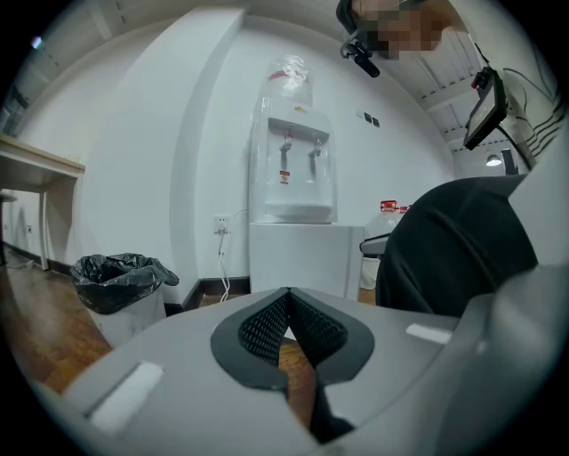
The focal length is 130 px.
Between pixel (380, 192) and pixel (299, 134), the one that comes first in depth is pixel (299, 134).
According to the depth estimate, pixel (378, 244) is 222 mm from the camera.
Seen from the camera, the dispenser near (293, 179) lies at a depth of 432 mm.
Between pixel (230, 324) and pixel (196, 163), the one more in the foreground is pixel (230, 324).
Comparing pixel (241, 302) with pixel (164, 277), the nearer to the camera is pixel (241, 302).
